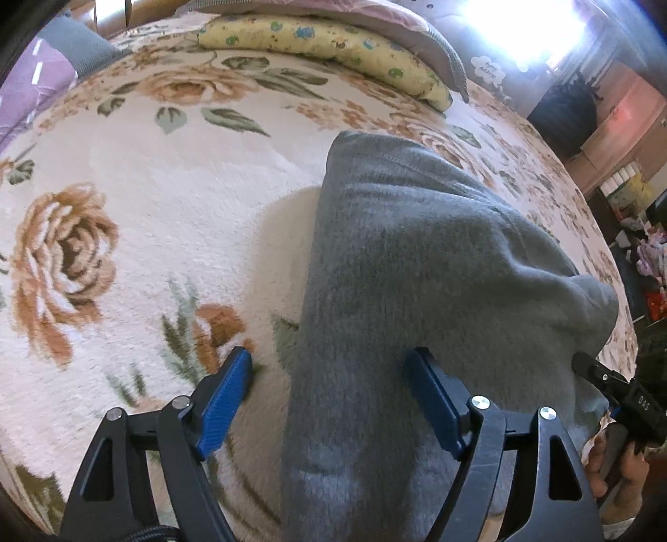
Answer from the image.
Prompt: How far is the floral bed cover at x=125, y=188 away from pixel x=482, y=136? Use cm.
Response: 59.6cm

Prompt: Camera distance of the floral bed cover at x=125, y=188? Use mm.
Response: 139mm

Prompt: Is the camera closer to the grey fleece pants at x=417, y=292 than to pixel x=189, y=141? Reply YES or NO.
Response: YES

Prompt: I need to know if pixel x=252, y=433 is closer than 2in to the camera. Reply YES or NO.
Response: NO

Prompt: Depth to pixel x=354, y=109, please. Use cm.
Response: 28.2cm

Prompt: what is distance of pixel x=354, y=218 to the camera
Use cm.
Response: 13.1cm

